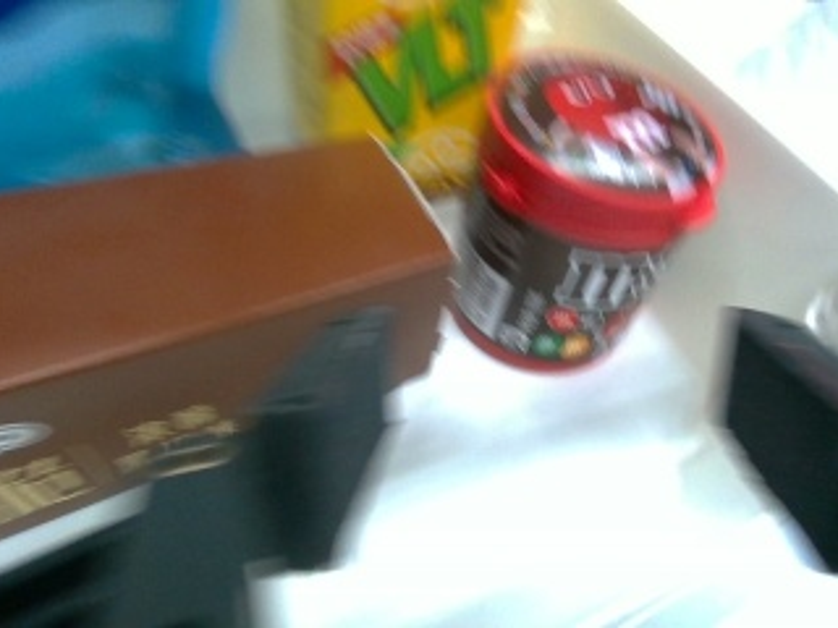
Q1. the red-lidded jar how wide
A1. 5.5 cm.

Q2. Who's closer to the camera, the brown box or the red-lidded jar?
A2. The brown box.

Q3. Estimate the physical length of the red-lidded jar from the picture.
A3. 8.9 cm.

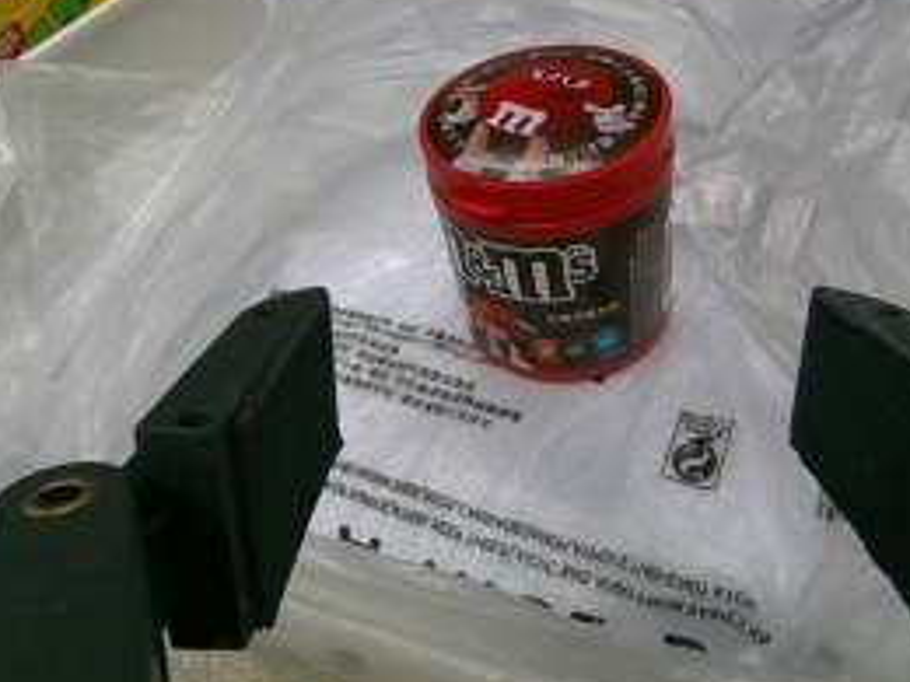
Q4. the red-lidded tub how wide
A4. 5.6 cm.

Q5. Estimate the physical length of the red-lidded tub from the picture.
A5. 9.2 cm.

